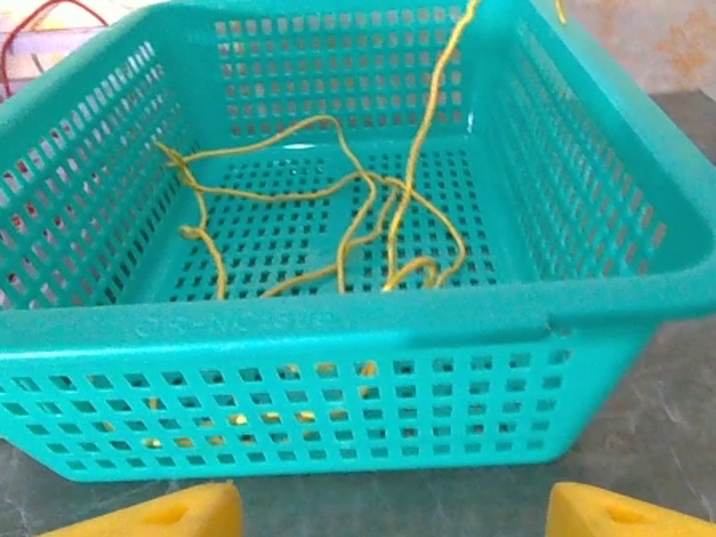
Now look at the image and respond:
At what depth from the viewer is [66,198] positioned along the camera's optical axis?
286 millimetres

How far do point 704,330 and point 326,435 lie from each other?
18.3 cm

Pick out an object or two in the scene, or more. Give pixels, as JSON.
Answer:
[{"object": "teal basket", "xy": [355, 365]}]

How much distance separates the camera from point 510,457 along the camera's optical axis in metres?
0.213

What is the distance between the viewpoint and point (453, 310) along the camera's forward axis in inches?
5.43

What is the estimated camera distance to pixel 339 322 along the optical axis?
0.139 meters

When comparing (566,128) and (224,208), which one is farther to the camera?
(224,208)

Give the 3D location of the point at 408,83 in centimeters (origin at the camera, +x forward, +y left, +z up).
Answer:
(43.7, -3.6, 12.9)

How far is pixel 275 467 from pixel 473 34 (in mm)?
319

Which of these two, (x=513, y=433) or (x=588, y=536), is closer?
(x=588, y=536)

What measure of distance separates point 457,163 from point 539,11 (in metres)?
0.112

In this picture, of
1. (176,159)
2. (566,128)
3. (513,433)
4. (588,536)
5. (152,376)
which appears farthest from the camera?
(176,159)

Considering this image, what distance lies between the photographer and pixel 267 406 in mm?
184

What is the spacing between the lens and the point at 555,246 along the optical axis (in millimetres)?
272

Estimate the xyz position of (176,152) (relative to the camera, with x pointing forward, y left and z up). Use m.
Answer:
(0.399, 0.113, 0.072)

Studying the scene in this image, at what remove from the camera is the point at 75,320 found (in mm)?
146

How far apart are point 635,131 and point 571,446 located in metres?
0.110

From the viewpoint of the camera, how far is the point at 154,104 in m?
0.390
